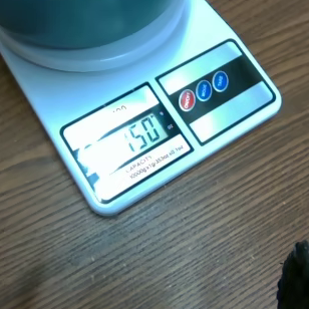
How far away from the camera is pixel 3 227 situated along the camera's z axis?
0.646 ft

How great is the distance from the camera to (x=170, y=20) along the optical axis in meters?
0.218

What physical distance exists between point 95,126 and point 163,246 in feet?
0.284

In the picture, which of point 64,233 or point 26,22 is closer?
point 26,22

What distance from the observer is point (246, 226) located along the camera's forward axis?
0.212 m

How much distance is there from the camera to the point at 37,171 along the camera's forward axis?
0.212 m

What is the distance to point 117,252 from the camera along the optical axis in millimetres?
199

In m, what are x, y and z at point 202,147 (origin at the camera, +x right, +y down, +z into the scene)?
(0.031, -0.005, 0.213)

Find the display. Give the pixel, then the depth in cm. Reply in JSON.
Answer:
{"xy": [131, 133], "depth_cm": 20.8}

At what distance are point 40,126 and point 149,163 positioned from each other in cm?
8.3

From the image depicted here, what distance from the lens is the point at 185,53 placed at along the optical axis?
22.8 cm

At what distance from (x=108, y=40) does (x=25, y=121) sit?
84 millimetres

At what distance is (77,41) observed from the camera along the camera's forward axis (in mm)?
182

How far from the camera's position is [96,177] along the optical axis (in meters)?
0.196

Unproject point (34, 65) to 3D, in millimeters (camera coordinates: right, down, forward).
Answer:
(-81, -60, 215)

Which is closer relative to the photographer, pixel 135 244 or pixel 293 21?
pixel 135 244

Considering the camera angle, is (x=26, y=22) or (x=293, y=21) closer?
(x=26, y=22)

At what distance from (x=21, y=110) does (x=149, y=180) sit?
10.6cm
